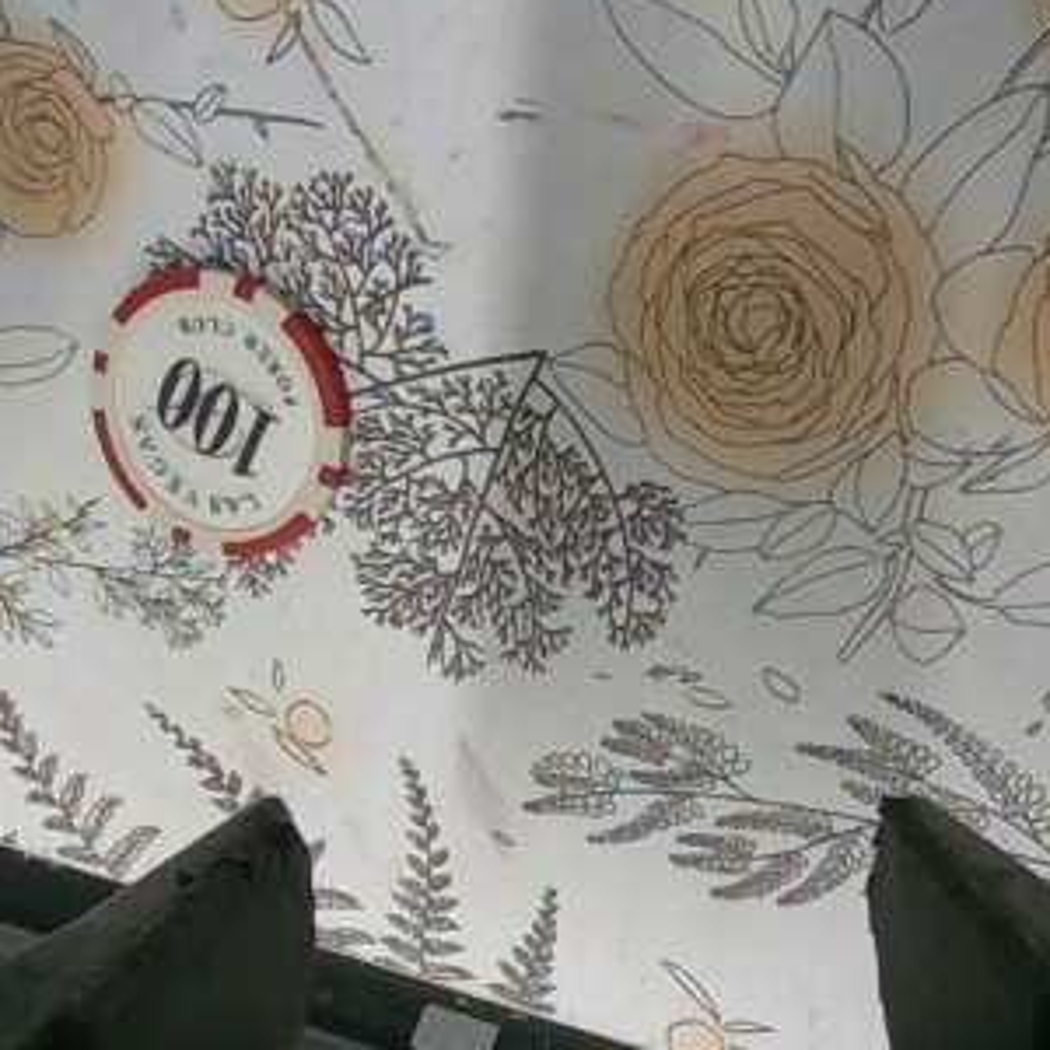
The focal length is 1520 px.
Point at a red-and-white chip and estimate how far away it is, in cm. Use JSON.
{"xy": [218, 393], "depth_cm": 20.9}
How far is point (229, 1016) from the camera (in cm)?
11.5
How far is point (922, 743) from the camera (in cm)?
19.3
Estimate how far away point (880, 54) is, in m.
0.168
